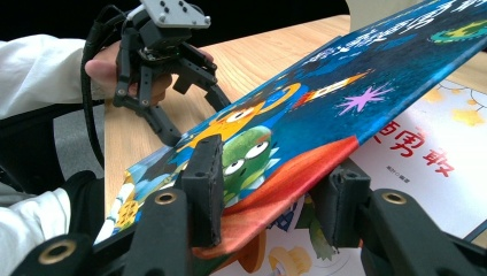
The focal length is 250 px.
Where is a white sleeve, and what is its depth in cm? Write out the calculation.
Position in the image: (39, 58)
Edges: (42, 35), (42, 106)
Size in pixels = 106 - 35 = 71 px
Actual size ≈ 9.3 cm
Depth = focal length × actual size / size in pixels = 250 × 9.3 / 71 = 32.7 cm
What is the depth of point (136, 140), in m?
0.31
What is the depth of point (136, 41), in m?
0.25
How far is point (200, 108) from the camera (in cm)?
35.7
